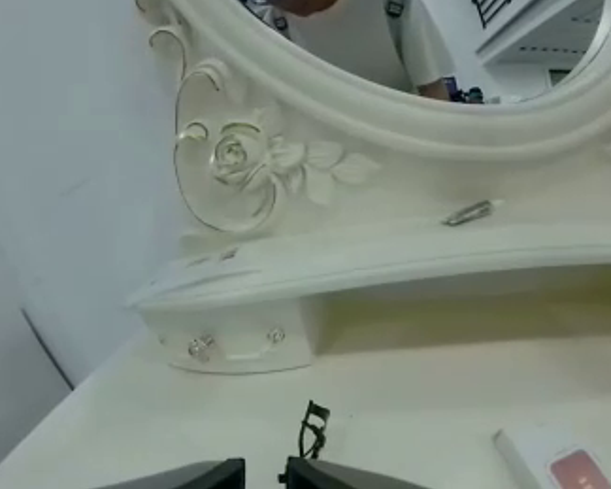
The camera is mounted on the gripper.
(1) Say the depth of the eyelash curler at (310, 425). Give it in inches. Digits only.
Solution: 6.5
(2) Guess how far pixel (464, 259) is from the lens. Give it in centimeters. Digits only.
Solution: 17.5
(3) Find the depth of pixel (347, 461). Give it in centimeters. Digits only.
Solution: 13.7
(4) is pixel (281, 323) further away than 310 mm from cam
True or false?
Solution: False
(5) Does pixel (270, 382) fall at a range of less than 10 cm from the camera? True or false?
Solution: False
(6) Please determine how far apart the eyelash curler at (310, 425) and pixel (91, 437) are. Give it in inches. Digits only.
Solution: 8.1
